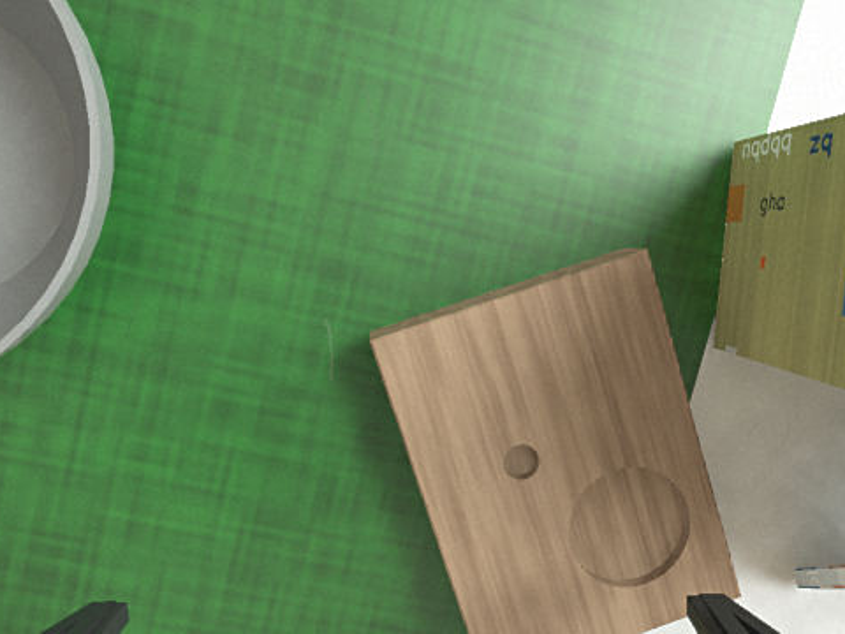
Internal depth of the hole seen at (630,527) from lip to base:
0.3 cm
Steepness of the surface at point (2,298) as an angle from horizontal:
47 deg
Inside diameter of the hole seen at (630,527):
2.8 cm
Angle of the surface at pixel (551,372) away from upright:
90 deg
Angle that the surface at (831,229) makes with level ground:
90 deg
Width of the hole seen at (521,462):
0.8 cm
